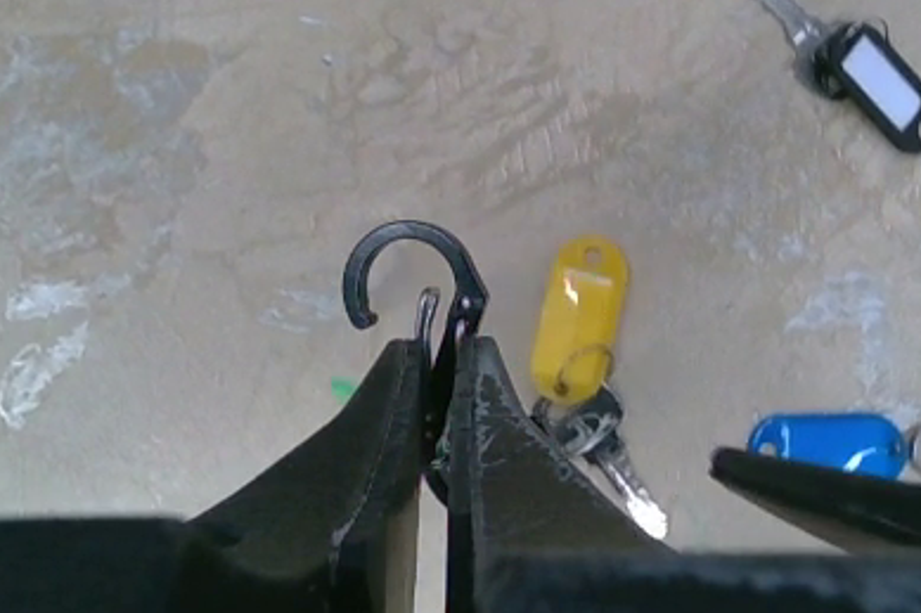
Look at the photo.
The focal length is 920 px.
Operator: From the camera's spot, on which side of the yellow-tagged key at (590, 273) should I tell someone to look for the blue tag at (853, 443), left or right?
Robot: Right.
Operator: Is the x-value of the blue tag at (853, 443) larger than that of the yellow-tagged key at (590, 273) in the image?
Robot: Yes.
